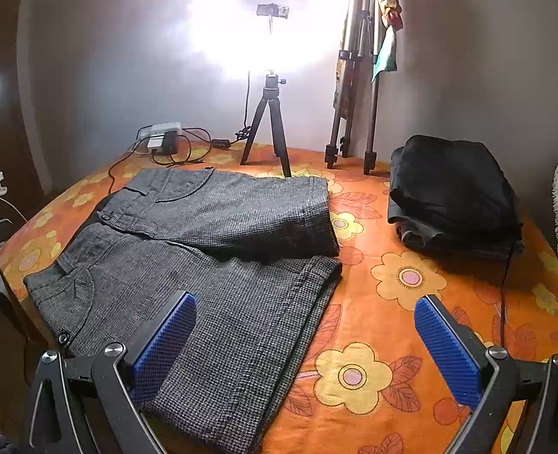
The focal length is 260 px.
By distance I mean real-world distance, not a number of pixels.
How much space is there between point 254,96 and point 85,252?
484 mm

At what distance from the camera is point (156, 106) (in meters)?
0.649

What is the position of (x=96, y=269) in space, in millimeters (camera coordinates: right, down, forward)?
(-246, 58, 289)

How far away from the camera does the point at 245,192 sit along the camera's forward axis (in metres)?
0.423

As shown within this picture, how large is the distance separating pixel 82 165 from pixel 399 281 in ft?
4.052

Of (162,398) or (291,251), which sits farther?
(291,251)

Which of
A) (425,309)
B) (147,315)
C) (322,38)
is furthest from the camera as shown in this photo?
(322,38)

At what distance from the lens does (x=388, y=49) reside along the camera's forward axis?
0.318 metres

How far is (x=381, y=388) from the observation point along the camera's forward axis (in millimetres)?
190

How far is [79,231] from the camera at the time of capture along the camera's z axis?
1.152 feet

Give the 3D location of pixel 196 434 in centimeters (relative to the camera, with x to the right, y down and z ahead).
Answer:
(-7.1, 16.6, 15.7)

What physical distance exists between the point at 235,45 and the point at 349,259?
0.522m

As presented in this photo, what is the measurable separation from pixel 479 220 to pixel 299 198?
0.263 meters

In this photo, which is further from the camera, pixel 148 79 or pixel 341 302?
pixel 148 79

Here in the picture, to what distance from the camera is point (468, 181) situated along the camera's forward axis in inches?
12.26

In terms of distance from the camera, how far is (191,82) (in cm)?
58.1

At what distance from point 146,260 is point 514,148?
29.61 inches

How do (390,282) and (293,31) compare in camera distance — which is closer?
(390,282)

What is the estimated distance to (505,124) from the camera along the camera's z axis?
1.295 ft

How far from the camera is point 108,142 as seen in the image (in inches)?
30.81

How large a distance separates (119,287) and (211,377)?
164mm

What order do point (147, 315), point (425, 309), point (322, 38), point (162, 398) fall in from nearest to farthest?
1. point (425, 309)
2. point (162, 398)
3. point (147, 315)
4. point (322, 38)

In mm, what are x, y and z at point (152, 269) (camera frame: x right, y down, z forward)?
(-156, 51, 297)
